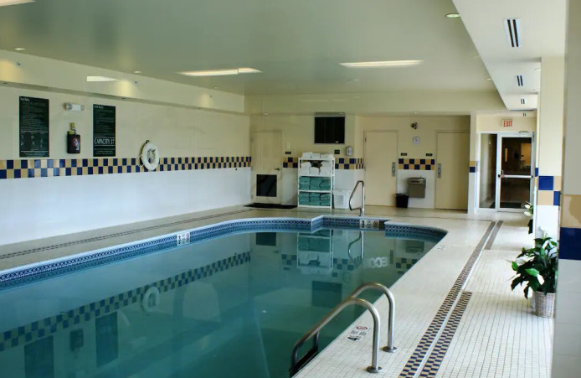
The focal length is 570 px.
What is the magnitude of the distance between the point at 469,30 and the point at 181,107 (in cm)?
755

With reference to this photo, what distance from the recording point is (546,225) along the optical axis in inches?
224

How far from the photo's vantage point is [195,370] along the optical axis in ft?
13.6

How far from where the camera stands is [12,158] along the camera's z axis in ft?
25.5

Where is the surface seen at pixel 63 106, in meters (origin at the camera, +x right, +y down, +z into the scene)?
(-3.44, -1.26, 8.59)

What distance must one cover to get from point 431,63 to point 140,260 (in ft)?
16.1

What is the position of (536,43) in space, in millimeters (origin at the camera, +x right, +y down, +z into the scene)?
(2221, -1318, 5243)

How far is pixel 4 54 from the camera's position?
721cm

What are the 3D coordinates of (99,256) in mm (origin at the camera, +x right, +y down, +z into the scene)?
(-2529, 896, 7527)

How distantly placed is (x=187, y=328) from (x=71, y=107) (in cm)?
498

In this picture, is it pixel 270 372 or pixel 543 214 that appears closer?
pixel 270 372

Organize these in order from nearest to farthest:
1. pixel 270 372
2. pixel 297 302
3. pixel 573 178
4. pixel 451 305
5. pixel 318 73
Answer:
1. pixel 573 178
2. pixel 270 372
3. pixel 451 305
4. pixel 297 302
5. pixel 318 73

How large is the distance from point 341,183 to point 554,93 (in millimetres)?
7901

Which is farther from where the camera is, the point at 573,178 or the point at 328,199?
the point at 328,199

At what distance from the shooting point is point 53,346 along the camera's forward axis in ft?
15.2

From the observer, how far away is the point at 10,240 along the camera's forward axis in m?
7.81

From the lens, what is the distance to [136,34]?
20.7 ft

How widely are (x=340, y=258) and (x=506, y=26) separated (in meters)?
4.48

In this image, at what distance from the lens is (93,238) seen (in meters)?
8.27

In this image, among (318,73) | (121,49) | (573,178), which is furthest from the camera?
(318,73)

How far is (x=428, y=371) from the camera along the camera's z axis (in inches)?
139

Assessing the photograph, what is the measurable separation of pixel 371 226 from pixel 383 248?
2124mm
